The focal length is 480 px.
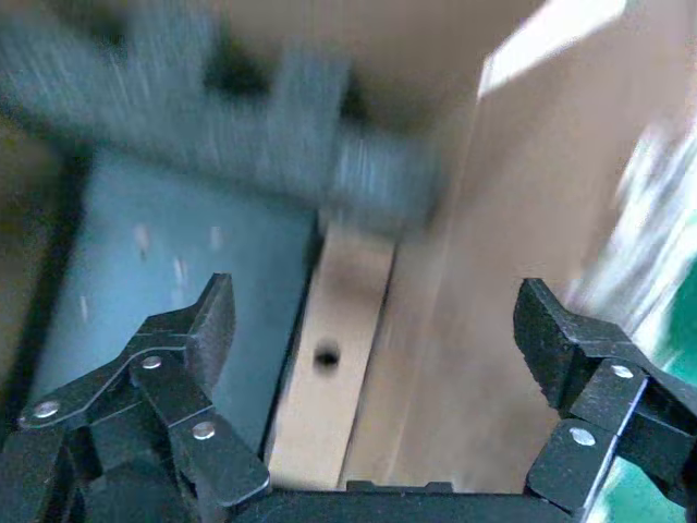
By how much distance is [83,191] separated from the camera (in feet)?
1.119

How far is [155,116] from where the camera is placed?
10.69 inches

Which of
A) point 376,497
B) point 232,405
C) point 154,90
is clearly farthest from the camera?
point 232,405

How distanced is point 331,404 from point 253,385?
6.2 centimetres

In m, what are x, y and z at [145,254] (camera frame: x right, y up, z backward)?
(-0.149, 0.005, -0.348)

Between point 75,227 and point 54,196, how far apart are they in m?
0.026

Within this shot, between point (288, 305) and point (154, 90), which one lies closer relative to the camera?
point (154, 90)

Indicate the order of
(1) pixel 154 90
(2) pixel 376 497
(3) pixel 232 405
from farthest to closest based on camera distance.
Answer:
1. (3) pixel 232 405
2. (1) pixel 154 90
3. (2) pixel 376 497

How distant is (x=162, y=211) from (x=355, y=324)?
16.4 cm

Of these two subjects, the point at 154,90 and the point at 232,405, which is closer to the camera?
the point at 154,90

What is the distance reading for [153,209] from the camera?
34.7 cm

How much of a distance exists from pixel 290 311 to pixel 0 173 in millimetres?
206

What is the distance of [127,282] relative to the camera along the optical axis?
0.347 meters

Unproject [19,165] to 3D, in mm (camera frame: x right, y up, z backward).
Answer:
(-212, 62, -304)

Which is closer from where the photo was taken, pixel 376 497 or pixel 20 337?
pixel 376 497

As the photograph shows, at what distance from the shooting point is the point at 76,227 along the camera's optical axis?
34.2 cm

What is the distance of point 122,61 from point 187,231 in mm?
123

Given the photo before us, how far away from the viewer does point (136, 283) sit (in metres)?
0.348

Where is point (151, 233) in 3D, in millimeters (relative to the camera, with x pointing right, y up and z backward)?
(-144, 20, -348)

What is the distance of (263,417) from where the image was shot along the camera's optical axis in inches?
14.34

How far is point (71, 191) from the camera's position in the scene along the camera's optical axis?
34.1 cm

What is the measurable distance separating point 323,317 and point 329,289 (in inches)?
0.85

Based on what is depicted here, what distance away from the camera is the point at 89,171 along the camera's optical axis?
340 mm
